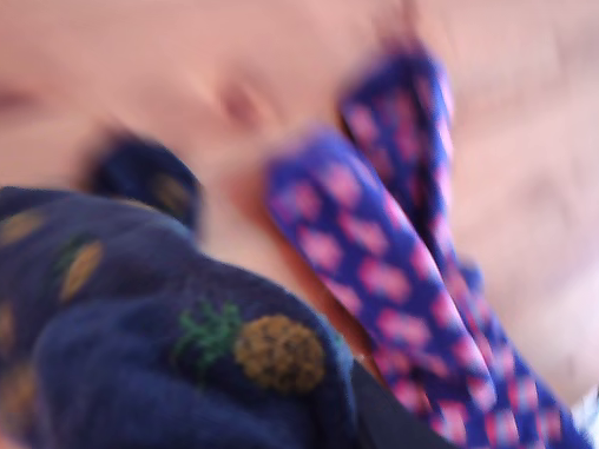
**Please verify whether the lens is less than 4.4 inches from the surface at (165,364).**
Yep.

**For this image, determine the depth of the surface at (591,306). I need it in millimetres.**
About 379 millimetres from the camera.

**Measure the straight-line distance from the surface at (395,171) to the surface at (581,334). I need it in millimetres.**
Somewhere around 204 millimetres.

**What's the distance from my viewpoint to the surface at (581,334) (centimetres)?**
Roughly 37.3 centimetres from the viewpoint.

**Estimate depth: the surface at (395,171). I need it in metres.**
Estimated at 0.281 metres.

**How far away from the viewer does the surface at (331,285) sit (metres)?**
Estimated at 0.253 metres.

